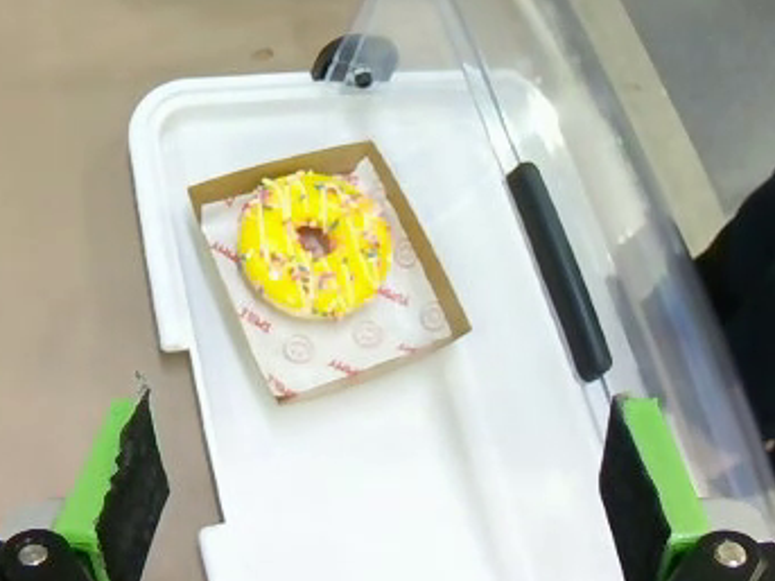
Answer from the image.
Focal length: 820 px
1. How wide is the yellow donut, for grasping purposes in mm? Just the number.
92
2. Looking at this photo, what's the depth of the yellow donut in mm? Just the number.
487
